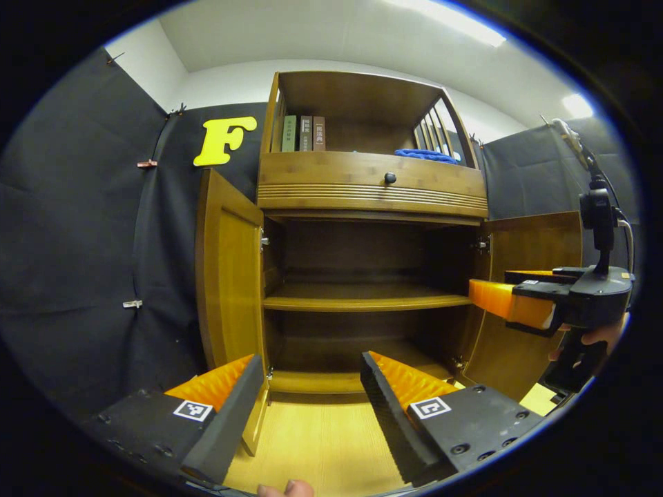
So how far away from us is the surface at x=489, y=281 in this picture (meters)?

0.417 m

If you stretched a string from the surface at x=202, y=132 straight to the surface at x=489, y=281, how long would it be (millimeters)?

1335 mm

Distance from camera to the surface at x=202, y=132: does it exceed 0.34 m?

Yes

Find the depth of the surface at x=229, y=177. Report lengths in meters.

0.857 m

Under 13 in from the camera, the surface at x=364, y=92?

No

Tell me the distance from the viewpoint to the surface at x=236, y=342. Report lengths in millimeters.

253 mm

